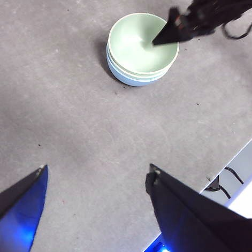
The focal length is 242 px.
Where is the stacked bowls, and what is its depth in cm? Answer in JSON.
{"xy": [139, 51], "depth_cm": 54.4}
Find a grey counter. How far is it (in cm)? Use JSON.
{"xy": [19, 91], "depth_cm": 49.5}
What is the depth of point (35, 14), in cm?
58.1
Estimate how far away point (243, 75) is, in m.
0.598
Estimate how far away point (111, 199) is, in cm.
43.7
